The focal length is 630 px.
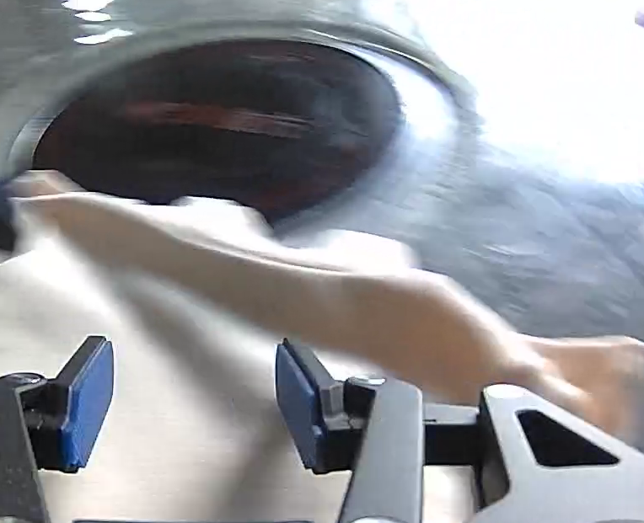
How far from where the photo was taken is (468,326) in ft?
0.606

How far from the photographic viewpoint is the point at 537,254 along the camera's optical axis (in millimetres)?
243

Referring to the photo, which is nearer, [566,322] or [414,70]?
[566,322]

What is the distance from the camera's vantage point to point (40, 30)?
0.489 m

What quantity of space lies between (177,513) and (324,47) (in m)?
0.338

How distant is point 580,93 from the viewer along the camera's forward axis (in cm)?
33.9

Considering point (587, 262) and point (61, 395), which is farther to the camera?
point (587, 262)

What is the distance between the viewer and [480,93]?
1.129 ft

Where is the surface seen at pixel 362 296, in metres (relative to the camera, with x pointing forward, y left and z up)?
(0.197, -0.013, -0.011)

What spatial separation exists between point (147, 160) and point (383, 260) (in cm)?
15.9

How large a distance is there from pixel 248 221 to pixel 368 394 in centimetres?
15.7

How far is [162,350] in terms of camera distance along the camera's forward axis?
0.193m

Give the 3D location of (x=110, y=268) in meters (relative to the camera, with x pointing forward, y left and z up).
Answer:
(0.226, 0.079, -0.003)

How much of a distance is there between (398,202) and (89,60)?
279mm

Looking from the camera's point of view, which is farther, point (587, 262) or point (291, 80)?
point (291, 80)

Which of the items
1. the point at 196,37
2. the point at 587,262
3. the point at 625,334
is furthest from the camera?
the point at 196,37

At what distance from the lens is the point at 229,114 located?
35.0cm

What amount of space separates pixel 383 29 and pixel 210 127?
0.530 ft

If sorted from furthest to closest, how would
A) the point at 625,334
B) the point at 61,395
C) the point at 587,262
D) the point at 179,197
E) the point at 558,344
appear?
1. the point at 179,197
2. the point at 587,262
3. the point at 625,334
4. the point at 558,344
5. the point at 61,395

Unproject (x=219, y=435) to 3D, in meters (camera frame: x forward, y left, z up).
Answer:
(0.170, 0.027, -0.049)

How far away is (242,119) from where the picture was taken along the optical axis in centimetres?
34.4

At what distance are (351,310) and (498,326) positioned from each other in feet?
0.151

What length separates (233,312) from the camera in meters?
0.205
